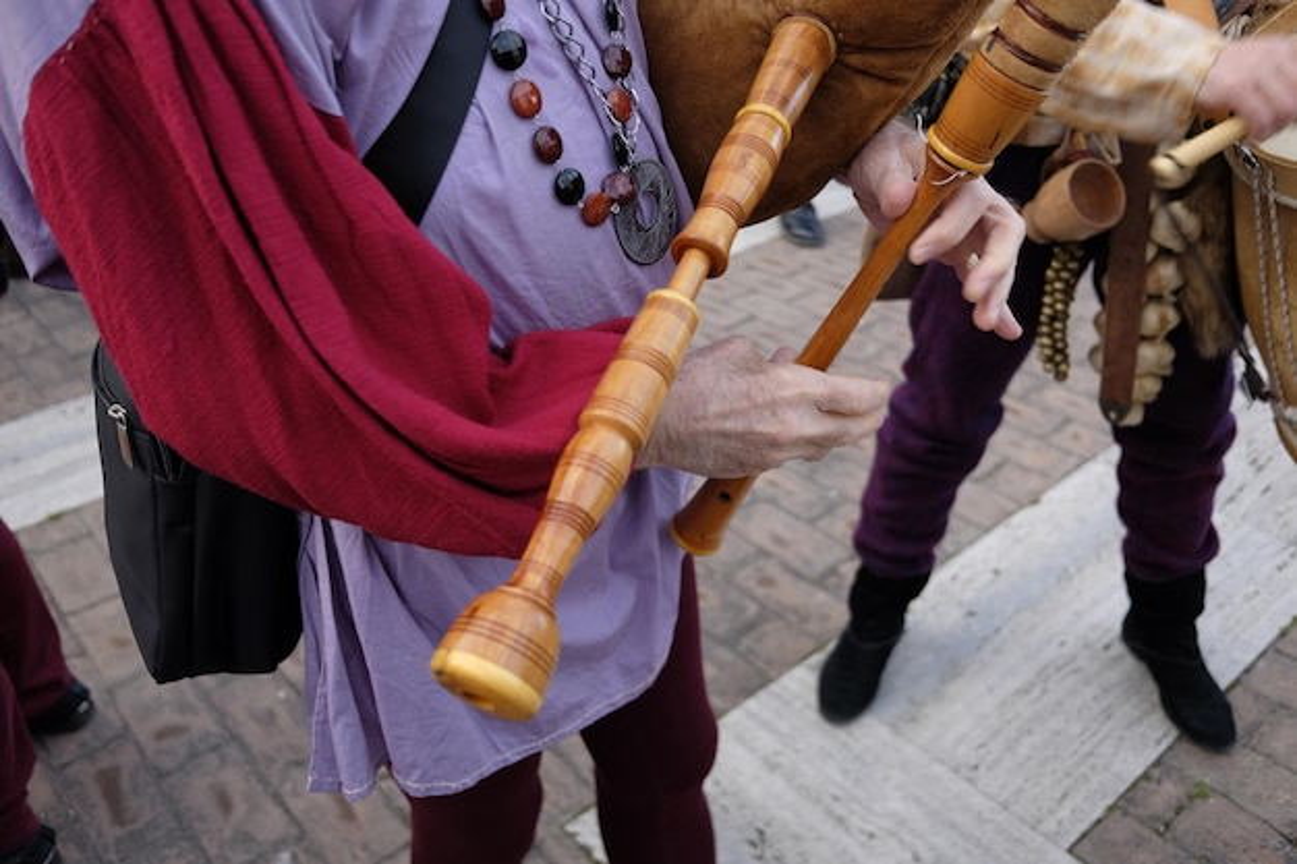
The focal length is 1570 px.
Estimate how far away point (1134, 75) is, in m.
1.331
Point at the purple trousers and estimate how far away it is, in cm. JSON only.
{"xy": [974, 413], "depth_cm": 175.8}
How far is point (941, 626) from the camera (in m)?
2.060
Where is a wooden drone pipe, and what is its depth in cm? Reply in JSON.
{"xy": [630, 394], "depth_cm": 95.8}
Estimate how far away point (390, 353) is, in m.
0.995
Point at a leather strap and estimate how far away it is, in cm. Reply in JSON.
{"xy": [1126, 284], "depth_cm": 159.7}
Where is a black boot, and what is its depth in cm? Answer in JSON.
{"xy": [1177, 655], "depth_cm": 188.5}
